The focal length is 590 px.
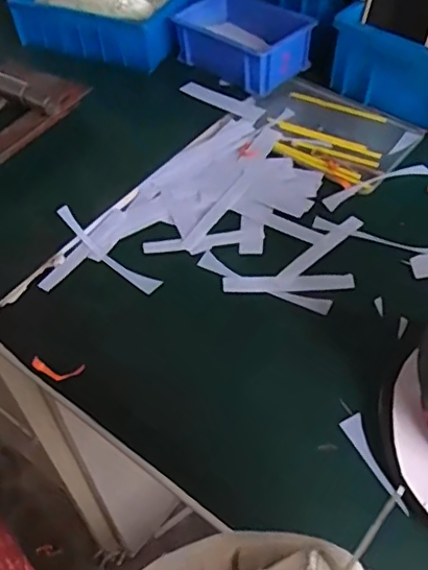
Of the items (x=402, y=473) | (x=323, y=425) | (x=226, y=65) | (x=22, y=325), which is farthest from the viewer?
(x=226, y=65)

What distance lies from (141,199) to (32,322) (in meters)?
0.166

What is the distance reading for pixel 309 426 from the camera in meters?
0.427

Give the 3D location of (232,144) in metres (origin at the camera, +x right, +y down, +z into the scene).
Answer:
(0.019, -0.146, 0.620)

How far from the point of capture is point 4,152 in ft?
1.967

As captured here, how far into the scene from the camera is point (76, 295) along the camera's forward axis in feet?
1.654

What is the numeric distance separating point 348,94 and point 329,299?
28.6cm

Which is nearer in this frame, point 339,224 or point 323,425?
point 323,425

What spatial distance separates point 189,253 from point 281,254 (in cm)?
8.2

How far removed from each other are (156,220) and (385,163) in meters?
0.238

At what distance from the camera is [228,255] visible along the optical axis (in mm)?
530

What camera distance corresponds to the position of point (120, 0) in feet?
2.314

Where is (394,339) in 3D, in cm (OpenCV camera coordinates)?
(14.1, 4.3, 46.8)

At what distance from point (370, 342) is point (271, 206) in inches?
6.73

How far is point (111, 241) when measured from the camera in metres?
0.543

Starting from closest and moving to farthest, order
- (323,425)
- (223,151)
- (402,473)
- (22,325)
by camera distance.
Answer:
(402,473)
(323,425)
(22,325)
(223,151)

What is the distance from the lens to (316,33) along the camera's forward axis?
680mm

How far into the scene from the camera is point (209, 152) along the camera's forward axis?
0.614 meters

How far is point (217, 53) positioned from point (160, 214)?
242 mm

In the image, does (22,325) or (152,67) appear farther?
(152,67)

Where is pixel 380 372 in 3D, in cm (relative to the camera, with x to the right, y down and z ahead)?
(12.4, 6.5, 44.4)

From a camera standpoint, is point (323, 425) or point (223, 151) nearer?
point (323, 425)

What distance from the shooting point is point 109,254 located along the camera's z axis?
0.532 m
